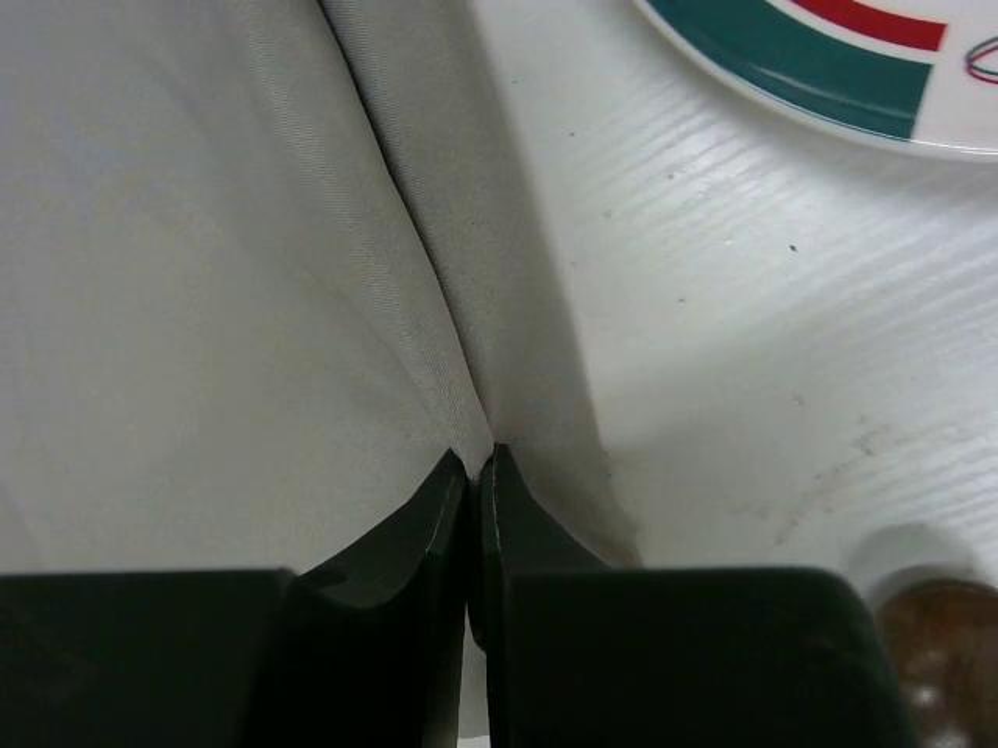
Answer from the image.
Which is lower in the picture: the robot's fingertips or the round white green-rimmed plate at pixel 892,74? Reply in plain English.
The robot's fingertips are lower in the picture.
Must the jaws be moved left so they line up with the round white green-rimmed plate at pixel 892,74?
no
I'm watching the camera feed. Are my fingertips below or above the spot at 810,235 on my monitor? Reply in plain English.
In the picture, the fingertips are below the spot at 810,235.
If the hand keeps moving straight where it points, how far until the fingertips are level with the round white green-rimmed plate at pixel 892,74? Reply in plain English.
Close to 1.5 in.
